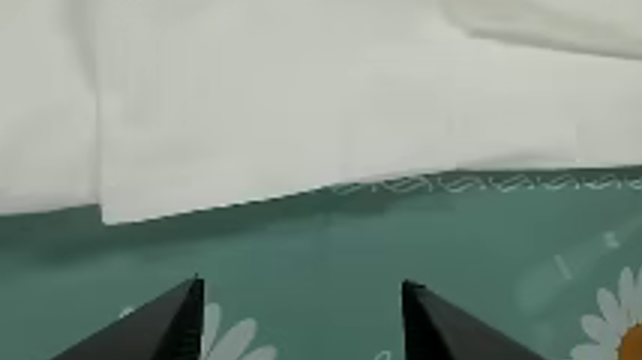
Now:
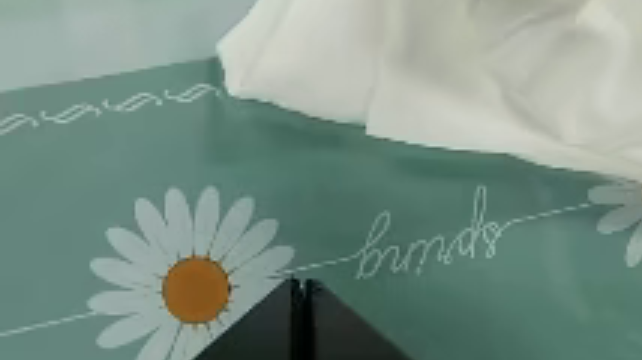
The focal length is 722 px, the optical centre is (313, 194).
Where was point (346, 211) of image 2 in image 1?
[349, 348]
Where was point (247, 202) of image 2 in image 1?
[249, 327]
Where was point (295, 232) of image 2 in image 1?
out of view
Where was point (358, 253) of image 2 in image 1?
out of view
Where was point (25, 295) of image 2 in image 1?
out of view
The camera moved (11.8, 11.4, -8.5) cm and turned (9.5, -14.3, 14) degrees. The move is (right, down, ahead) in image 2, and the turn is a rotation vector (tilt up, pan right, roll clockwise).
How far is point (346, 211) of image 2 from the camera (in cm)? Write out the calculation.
Same point in image 1: (349, 348)
Lens distortion: small
Corrected for the turn = (349, 348) rotated by (-9.5, 14.3, -14) degrees = (598, 452)
Disparity in x = 598 − 346 = 252 px
Pixels from centre = 598 − 313 = 285 px
Depth = (focal length × move right − pixels from centre × move ahead) / disparity = (722 × 11.8 − 285 × (-8.5)) / 252 = (8519.6 − (-2422.5)) / 252 = 10942.1 / 252 = 43.4 cm
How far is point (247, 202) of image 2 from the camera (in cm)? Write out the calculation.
Same point in image 1: (249, 327)
Lens distortion: small
Corrected for the turn = (249, 327) rotated by (-9.5, 14.3, -14) degrees = (482, 448)
Disparity in y = 448 − 202 = 246 px
Pixels from centre = 448 − 194 = 254 px
Depth = (focal length × move down − pixels from centre × move ahead) / disparity = (722 × 11.4 − 254 × (-8.5)) / 246 = (8230.8 − (-2159)) / 246 = 10389.8 / 246 = 42.2 cm
